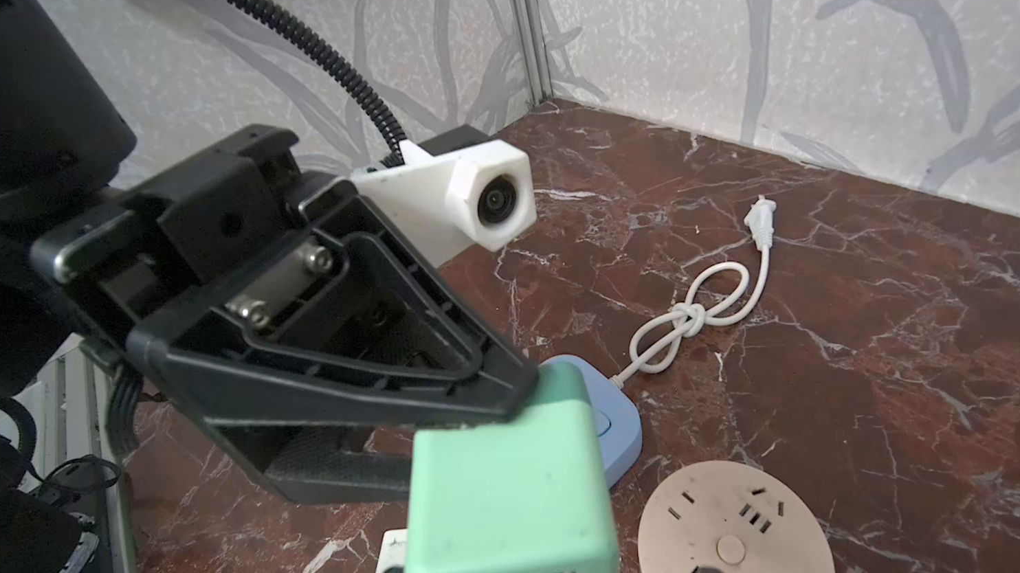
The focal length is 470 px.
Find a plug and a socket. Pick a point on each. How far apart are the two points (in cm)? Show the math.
Plug: at (761, 212), depth ≈ 44.3 cm
Socket: at (724, 519), depth ≈ 26.8 cm
Difference across the image ≈ 22.9 cm
Depth difference = 44.3 − 26.8 = 17.5 cm
Distance = √(difference across the image² + depth difference²) = √(22.9² + 17.5²) = 28.8 cm
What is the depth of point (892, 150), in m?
0.487
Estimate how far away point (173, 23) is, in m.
0.511
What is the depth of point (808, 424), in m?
0.324
